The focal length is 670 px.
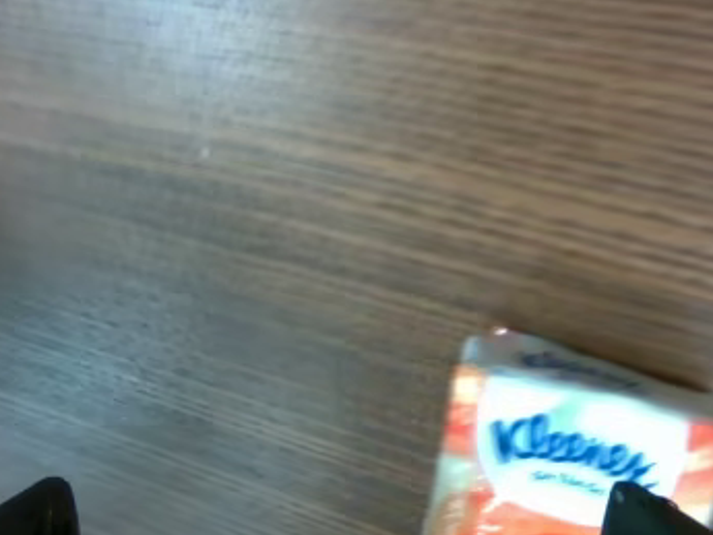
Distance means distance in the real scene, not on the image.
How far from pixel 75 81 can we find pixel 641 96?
12.7 centimetres

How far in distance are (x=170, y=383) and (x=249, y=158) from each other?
0.063m

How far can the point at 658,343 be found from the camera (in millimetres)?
143

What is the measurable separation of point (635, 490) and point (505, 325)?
0.207 ft

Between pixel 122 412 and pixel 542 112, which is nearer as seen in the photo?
pixel 542 112

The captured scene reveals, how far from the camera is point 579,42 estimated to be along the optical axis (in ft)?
0.435

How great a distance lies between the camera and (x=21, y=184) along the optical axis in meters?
0.170

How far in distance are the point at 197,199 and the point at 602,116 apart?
92 mm

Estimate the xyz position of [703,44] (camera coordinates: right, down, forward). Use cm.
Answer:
(6.6, -4.2, 12.8)

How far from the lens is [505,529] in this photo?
0.433 feet

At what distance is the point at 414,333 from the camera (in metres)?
0.155

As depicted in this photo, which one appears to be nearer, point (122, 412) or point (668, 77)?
point (668, 77)

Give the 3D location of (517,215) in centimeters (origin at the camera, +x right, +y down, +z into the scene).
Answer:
(3.4, -1.1, 14.3)

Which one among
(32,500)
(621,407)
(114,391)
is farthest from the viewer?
(114,391)

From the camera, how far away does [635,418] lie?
121 mm

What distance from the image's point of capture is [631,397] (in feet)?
0.408

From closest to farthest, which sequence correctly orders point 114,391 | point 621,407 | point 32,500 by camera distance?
point 32,500 < point 621,407 < point 114,391

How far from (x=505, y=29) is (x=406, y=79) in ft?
0.072

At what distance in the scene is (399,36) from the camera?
14.0cm

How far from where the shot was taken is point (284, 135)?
15.1 centimetres

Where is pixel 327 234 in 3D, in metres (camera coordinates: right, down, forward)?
(-0.007, -0.008, 0.154)

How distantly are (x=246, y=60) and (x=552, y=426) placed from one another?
10.0cm

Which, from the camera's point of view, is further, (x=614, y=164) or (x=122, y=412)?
(x=122, y=412)
